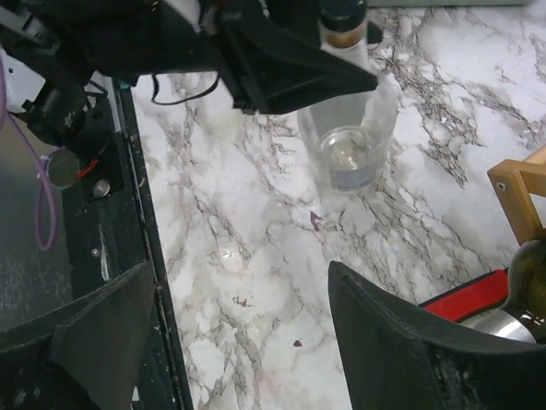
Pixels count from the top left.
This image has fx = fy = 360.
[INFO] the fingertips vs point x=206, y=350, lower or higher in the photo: Higher.
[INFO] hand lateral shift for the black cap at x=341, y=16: 58 millimetres to the right.
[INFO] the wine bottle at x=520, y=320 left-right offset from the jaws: 165 millimetres to the right.
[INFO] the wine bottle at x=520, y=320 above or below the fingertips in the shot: Below.
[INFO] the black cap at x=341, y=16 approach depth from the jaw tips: 148 millimetres.
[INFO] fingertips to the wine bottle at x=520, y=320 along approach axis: 11 millimetres.
